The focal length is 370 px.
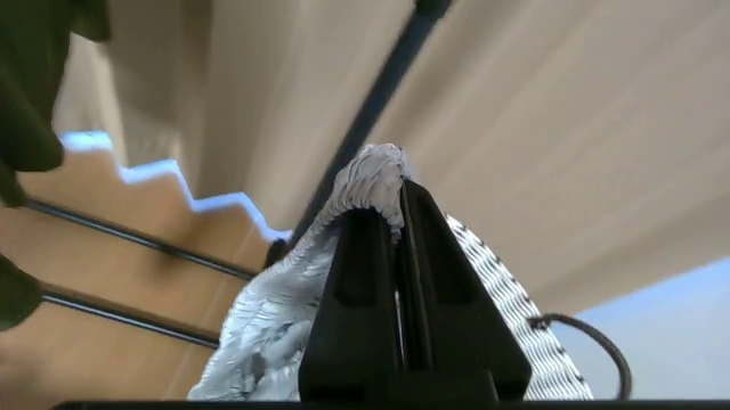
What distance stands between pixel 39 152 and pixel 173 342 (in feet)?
1.35

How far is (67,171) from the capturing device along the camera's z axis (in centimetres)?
75.4

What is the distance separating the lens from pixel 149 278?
0.71 metres

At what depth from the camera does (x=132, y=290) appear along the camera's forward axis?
69.0 centimetres

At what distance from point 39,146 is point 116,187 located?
0.40 m

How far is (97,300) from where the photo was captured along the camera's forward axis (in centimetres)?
66.0

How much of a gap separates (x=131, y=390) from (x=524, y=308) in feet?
2.18

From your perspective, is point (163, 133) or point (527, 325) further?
point (163, 133)

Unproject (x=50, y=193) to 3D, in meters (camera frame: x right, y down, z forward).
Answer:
(-0.621, -0.028, 0.716)

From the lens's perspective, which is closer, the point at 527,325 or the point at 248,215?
the point at 527,325

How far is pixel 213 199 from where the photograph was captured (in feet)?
2.82

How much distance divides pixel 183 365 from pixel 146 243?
0.26 meters

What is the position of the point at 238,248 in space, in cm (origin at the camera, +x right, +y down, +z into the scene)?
(-27.8, 9.4, 81.8)

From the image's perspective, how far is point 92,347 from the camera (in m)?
0.62

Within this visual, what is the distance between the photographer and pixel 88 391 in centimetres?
59.6

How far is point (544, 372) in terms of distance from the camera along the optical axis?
525 millimetres

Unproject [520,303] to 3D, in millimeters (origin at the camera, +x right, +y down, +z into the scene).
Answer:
(244, 151, 571)

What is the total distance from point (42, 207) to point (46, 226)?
3.9 cm

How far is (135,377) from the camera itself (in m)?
0.63

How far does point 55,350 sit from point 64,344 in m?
0.01
